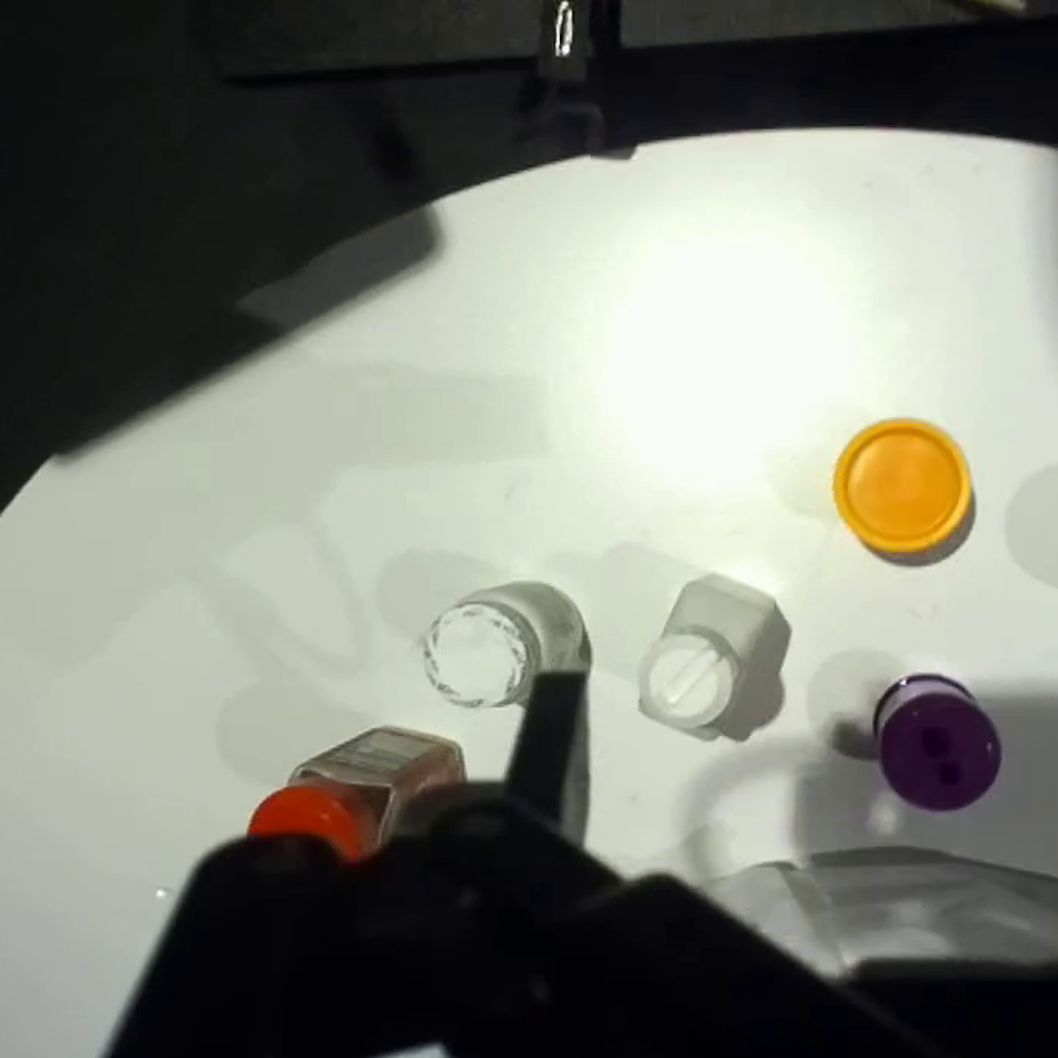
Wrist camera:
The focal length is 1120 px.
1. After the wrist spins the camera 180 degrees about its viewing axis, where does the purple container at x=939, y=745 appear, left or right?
left
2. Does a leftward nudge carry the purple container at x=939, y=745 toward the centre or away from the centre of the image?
toward the centre
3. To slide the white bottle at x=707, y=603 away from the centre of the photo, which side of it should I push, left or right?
left
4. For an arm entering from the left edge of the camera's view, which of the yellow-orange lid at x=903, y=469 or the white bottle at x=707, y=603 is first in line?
the white bottle
